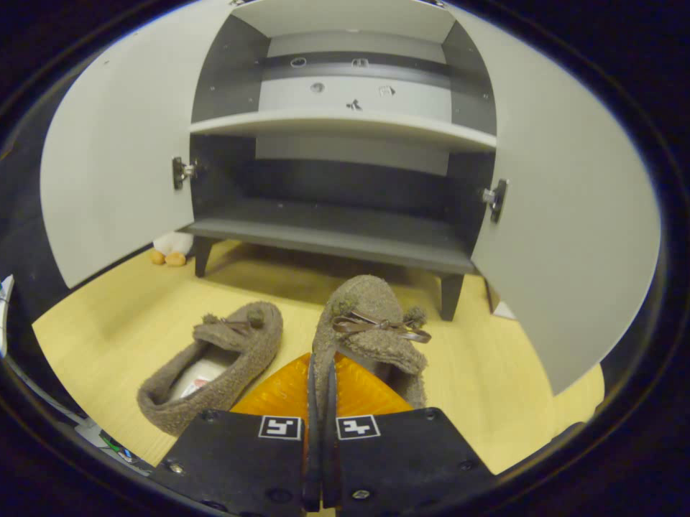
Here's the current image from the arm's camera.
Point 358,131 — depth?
341 millimeters
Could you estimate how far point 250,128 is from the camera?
315 millimeters
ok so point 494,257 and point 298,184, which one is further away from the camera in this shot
Point 298,184
